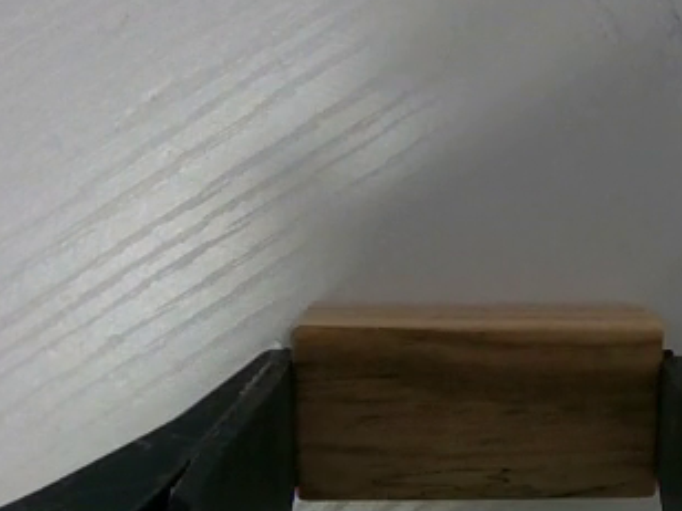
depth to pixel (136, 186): 152 millimetres.
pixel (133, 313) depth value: 156 millimetres.
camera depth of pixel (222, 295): 153 millimetres.
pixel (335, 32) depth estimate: 143 millimetres.
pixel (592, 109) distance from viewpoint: 140 millimetres.
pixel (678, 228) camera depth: 142 millimetres.
